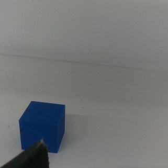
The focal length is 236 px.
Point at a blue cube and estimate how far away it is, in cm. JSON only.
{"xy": [42, 125], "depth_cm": 31.4}
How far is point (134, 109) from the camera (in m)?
0.47
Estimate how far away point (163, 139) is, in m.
0.40
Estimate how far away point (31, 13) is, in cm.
58.8
